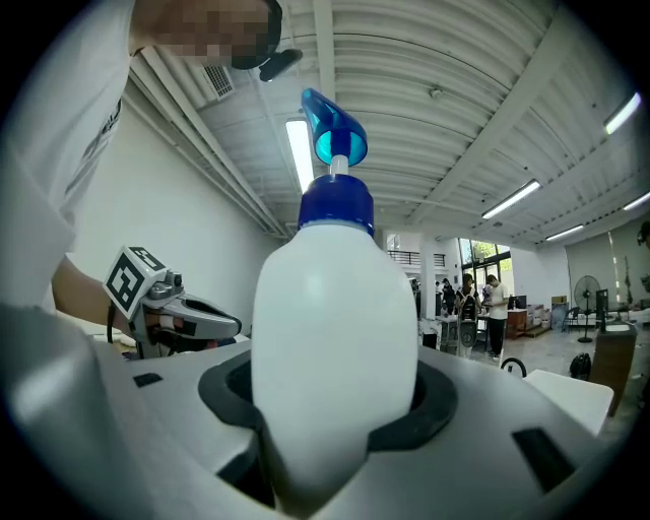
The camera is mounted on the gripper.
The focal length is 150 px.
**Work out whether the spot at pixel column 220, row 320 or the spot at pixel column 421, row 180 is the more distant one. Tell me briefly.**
The farther one is the spot at pixel column 421, row 180.

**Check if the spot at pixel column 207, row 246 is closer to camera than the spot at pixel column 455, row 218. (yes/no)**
yes

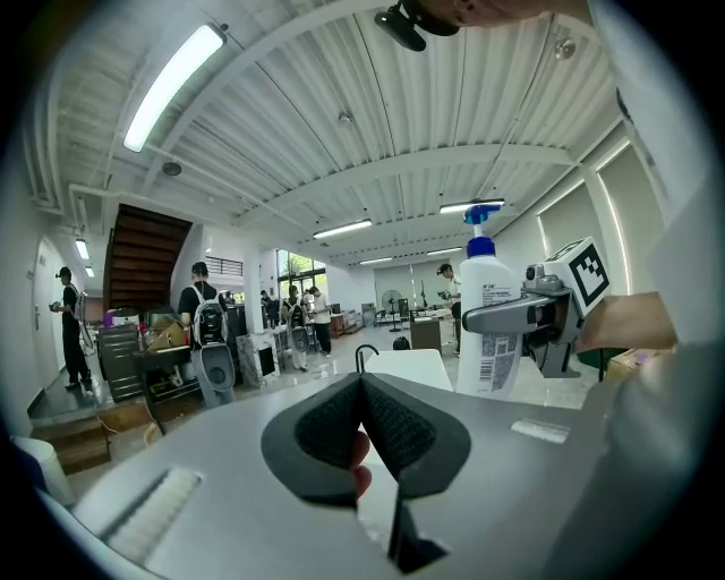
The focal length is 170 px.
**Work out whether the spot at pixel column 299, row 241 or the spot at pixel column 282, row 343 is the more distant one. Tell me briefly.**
The farther one is the spot at pixel column 299, row 241.

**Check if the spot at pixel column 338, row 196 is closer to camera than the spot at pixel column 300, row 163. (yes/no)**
no

